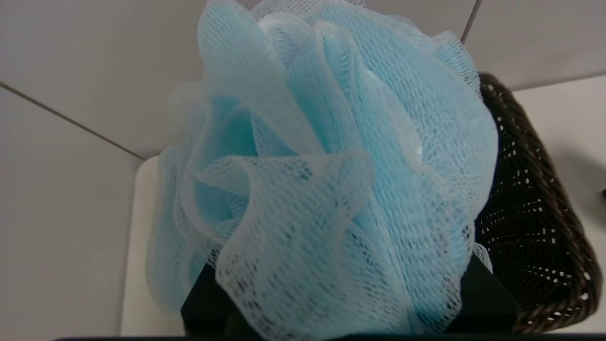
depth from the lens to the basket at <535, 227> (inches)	9.1
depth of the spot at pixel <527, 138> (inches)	9.1
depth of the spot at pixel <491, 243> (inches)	11.0
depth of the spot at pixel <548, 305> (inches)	7.9
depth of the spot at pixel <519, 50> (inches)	11.4
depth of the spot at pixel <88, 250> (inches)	13.1
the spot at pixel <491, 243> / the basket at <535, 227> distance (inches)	2.2
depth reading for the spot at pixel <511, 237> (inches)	10.0
